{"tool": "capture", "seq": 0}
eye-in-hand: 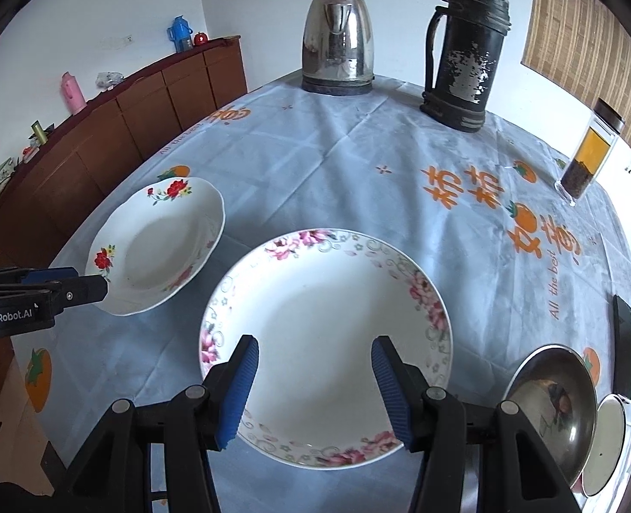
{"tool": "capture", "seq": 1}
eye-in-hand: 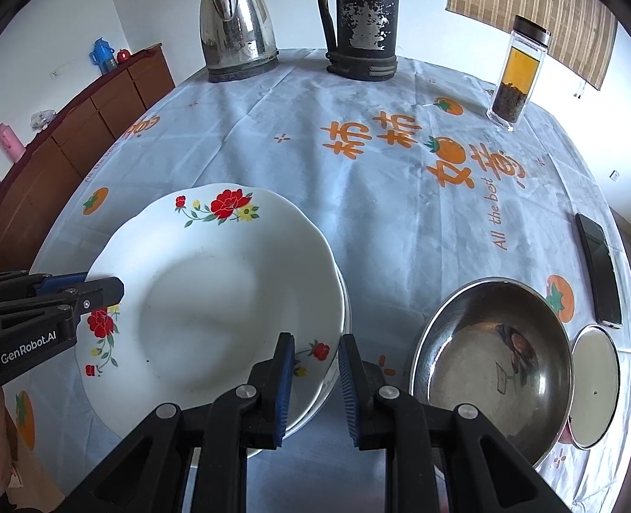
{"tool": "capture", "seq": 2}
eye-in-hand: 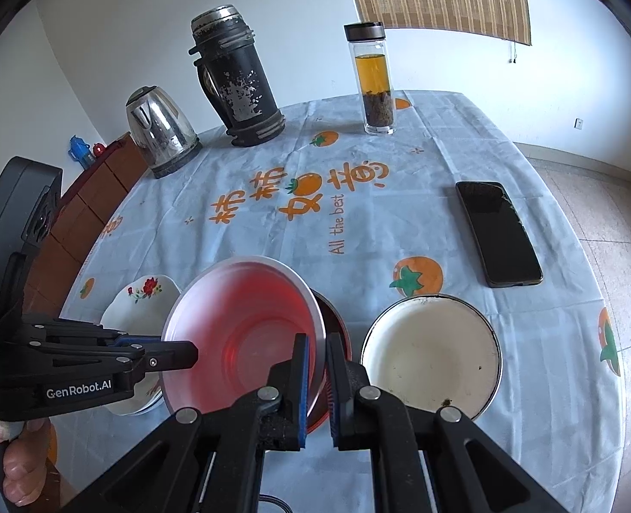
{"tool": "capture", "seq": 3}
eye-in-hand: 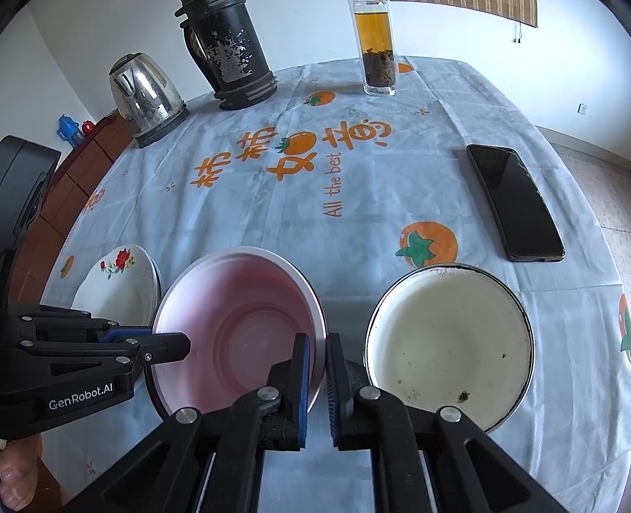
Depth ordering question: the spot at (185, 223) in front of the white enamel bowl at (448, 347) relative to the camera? no
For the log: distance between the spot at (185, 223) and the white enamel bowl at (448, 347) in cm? 30.7 cm
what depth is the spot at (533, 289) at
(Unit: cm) 16.7 cm
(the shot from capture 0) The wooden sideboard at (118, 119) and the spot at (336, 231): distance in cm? 190.1 cm
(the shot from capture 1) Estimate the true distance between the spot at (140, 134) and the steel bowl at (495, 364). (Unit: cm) 57.8 cm
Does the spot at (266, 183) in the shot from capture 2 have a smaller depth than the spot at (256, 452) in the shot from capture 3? no
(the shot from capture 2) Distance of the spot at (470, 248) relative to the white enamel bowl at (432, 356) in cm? 13.3 cm
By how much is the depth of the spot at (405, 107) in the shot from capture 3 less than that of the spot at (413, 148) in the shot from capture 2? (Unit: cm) 5.2 cm
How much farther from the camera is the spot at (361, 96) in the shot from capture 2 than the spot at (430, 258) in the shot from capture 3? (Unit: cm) 21.1 cm
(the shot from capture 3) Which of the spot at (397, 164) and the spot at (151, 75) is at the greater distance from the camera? the spot at (151, 75)
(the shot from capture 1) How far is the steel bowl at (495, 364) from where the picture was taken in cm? 13.3 cm
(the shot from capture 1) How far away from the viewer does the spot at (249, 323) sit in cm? 14.9 cm
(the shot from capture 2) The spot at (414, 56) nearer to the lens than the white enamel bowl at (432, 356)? no
